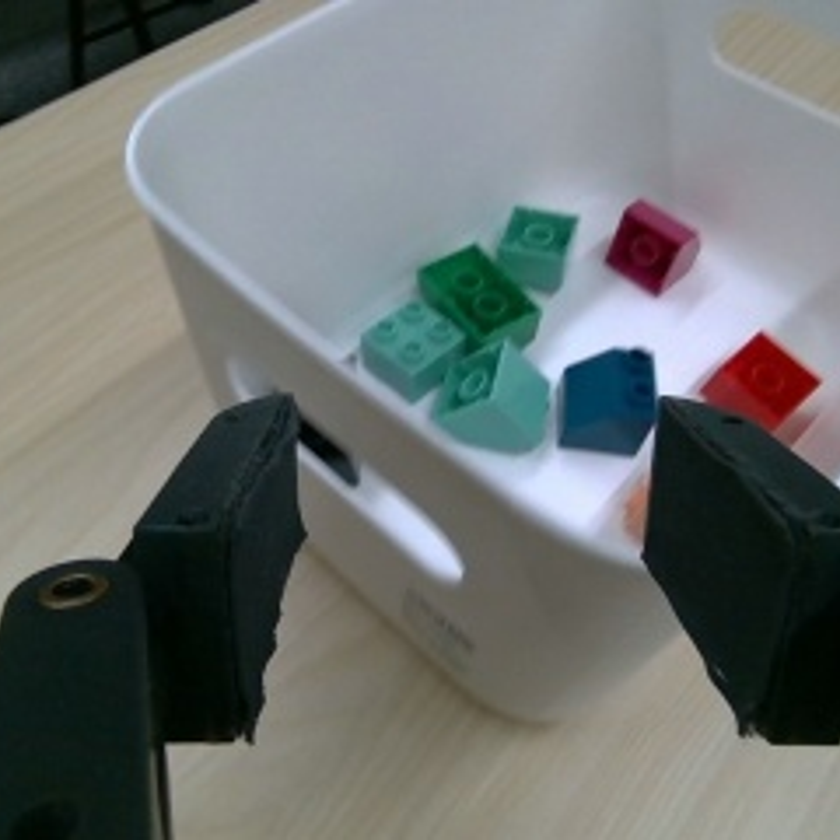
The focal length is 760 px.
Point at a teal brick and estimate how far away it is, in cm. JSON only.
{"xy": [470, 292], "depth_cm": 31.6}
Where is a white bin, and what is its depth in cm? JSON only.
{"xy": [344, 155], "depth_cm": 25.7}
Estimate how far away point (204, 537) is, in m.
0.07
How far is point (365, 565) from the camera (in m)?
0.23
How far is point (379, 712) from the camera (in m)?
0.25
